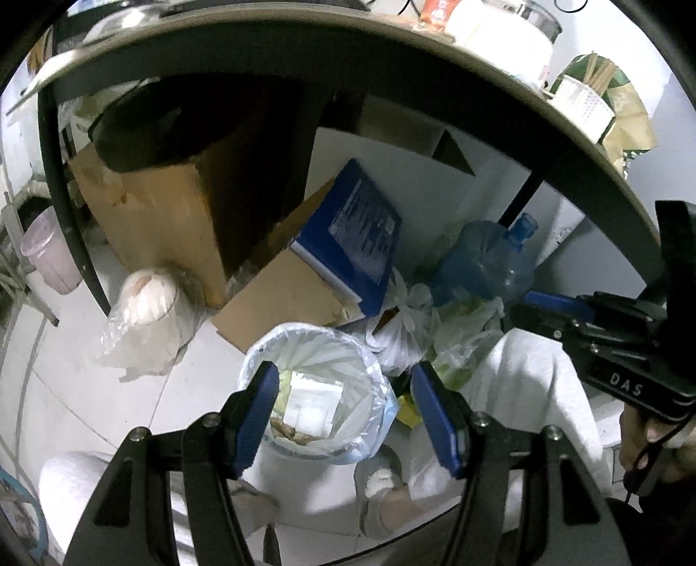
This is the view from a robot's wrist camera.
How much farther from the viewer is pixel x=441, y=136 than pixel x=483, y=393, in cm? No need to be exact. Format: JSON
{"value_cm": 37}
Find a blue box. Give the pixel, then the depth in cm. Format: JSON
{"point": [357, 235], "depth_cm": 43}
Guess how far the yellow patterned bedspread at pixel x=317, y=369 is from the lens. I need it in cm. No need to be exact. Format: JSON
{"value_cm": null}
